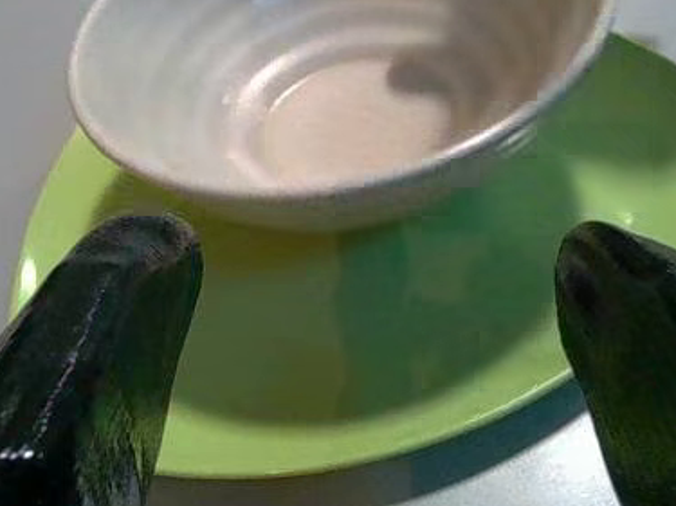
[INFO] viewer distance to point 419,497 (cm): 18
[INFO] dist point 397,58 to point 475,422 (cm): 14
[INFO] point 323,465 distance to camera (cm): 18
